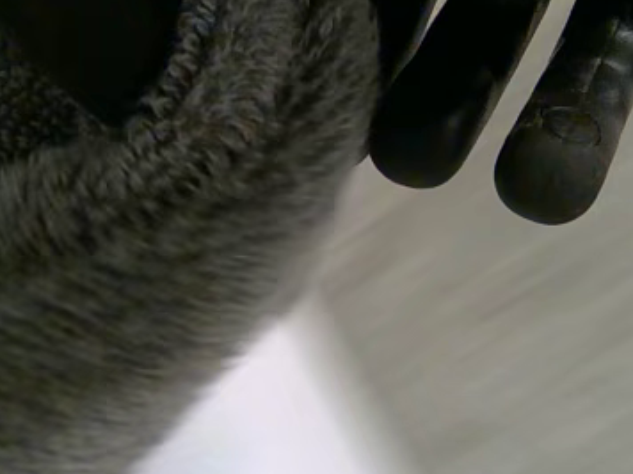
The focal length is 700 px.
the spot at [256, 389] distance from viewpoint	0.531 meters.
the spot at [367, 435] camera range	0.628 meters.
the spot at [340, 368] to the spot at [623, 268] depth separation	0.109 meters.
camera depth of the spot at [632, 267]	0.547 meters.
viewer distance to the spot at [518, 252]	0.589 meters.
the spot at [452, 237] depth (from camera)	0.615 meters.
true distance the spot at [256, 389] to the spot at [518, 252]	0.244 meters.
